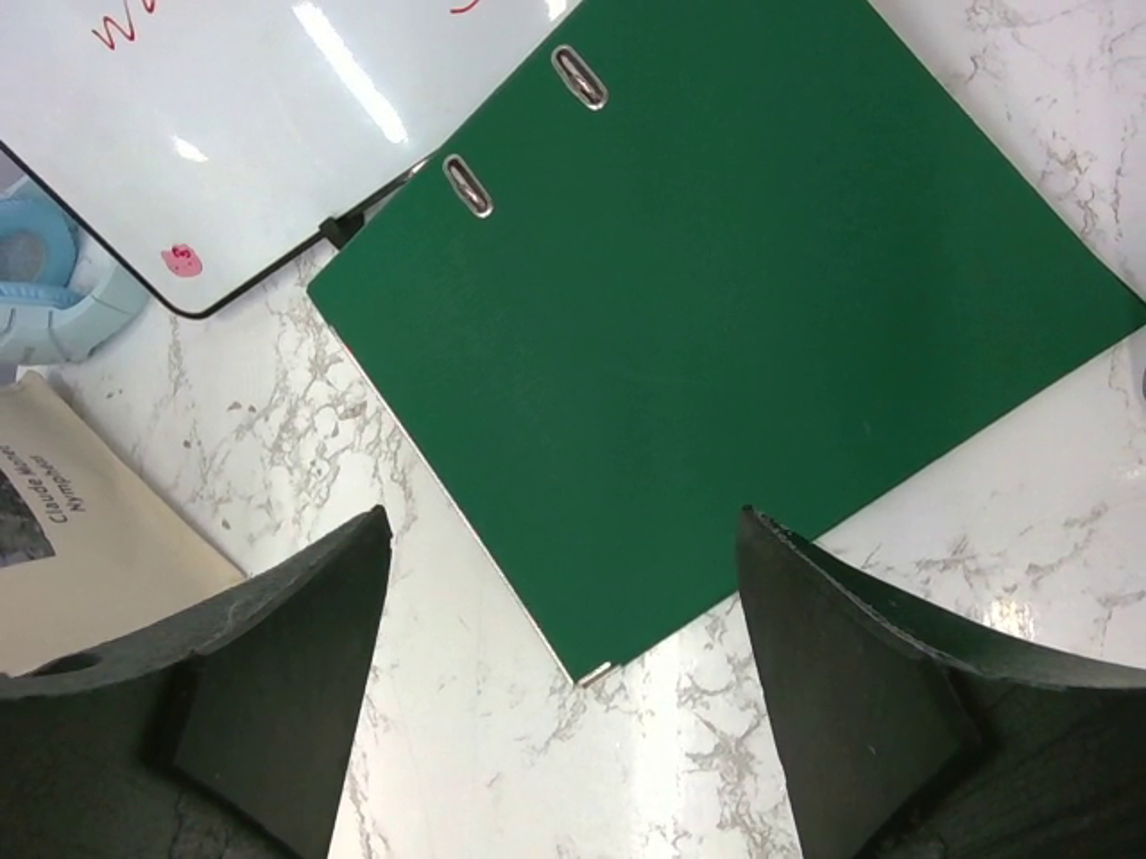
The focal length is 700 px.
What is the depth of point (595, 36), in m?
0.35
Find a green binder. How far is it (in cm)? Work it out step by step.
Pixel: (758, 278)
Opposite edges: (428, 461), (952, 102)
Size in pixels = √((952 - 428)² + (461 - 102)²) = 635 px
Real size ≈ 31.1 cm
Distance = focal length · real size / size in pixels = 700 · 31.1 / 635 = 34.3 cm
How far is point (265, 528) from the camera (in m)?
0.51
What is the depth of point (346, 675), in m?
0.12
